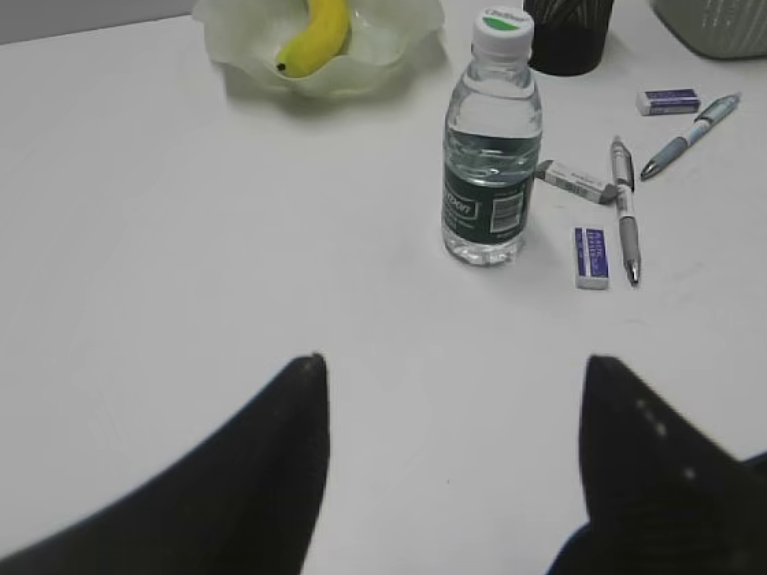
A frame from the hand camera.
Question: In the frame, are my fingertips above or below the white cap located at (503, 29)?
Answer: below

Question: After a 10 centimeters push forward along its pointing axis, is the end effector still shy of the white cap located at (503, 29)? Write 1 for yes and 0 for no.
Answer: 1

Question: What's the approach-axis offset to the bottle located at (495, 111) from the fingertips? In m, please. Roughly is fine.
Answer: about 0.27 meters

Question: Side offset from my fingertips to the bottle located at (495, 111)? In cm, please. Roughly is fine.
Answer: right by 3 centimeters

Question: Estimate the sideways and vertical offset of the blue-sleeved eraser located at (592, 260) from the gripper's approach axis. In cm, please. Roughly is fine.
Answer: right by 10 centimeters, then down by 11 centimeters

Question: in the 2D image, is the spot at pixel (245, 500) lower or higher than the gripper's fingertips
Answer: lower

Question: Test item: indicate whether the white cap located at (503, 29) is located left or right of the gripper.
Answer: right

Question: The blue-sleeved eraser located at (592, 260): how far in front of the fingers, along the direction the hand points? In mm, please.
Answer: about 309 millimeters

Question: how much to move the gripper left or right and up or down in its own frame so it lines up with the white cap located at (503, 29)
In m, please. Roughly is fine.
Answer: right by 0.03 meters, then up by 0.04 meters

